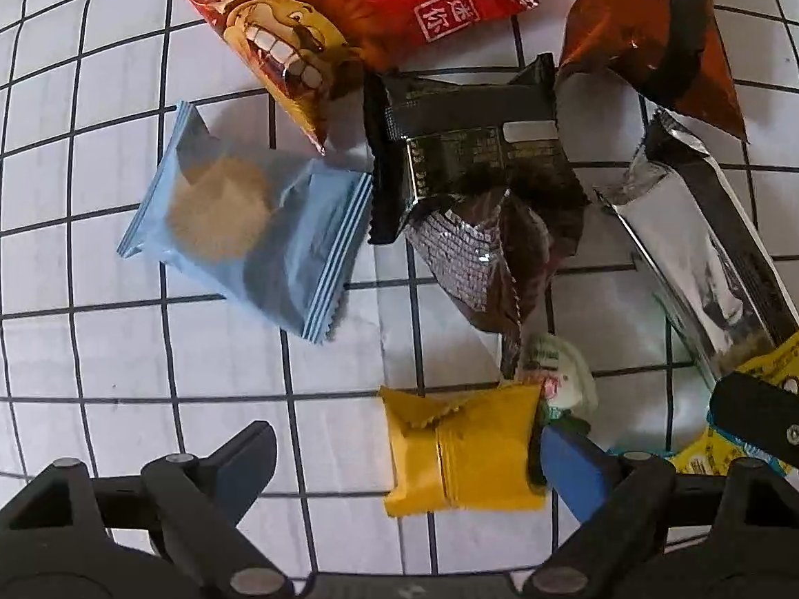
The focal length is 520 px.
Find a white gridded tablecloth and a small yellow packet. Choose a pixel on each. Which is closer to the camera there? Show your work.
White gridded tablecloth: at (36, 191), depth ≈ 18.1 cm
Small yellow packet: at (463, 454), depth ≈ 15.9 cm
Compare the depths: 15.9 < 18.1
Answer: small yellow packet
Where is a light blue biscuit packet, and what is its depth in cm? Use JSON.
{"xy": [250, 232], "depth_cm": 16.5}
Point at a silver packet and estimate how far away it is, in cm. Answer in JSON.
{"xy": [698, 247], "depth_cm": 15.7}
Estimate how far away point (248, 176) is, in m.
0.164
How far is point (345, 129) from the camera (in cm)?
17.7
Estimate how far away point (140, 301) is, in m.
0.182
